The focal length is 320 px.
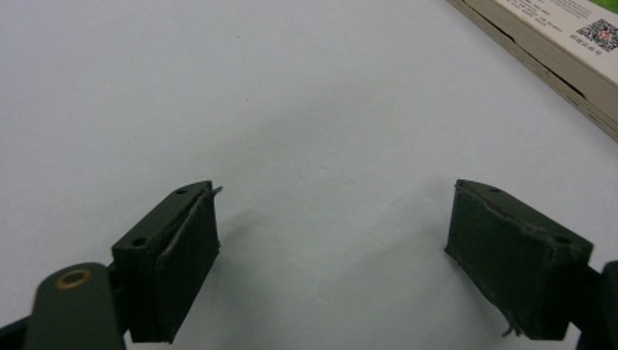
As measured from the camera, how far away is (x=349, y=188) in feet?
0.382

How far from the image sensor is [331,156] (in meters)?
0.123

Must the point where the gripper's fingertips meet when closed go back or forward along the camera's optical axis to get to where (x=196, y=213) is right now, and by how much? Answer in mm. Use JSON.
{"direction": "back", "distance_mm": 39}

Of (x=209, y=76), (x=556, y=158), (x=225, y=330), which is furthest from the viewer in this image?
(x=209, y=76)

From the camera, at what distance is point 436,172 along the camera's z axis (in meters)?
0.118

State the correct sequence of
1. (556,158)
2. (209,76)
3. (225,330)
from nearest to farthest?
(225,330), (556,158), (209,76)

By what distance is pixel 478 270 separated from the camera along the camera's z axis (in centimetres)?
7.9

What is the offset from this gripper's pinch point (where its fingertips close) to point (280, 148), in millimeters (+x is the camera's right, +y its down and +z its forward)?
(-21, -18, 12)

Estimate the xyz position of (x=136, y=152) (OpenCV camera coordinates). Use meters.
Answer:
(-0.069, -0.009, 0.126)

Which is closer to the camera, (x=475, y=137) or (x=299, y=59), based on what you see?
(x=475, y=137)

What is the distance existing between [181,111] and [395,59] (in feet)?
0.323

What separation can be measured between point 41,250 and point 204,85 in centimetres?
8.7

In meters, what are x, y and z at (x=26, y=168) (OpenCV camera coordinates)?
(-0.112, -0.003, 0.124)

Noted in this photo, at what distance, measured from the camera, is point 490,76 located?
0.139 meters

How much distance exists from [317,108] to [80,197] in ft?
0.320

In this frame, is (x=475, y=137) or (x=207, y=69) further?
(x=207, y=69)

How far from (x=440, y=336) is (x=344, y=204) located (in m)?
0.050

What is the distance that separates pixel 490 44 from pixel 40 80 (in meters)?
0.211

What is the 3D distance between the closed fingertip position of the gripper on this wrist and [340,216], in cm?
0.7

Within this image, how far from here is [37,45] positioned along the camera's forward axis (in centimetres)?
15.6

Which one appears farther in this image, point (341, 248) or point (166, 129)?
point (166, 129)

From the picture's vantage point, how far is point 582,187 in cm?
11.4

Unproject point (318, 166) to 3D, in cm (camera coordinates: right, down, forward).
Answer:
(0.4, -0.3, 12.1)

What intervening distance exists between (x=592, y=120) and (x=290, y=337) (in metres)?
0.143

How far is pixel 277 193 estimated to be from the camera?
0.382ft

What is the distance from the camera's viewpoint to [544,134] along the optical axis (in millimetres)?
125

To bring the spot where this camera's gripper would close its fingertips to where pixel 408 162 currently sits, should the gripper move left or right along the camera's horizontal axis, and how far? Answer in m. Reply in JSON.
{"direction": "right", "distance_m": 0.028}
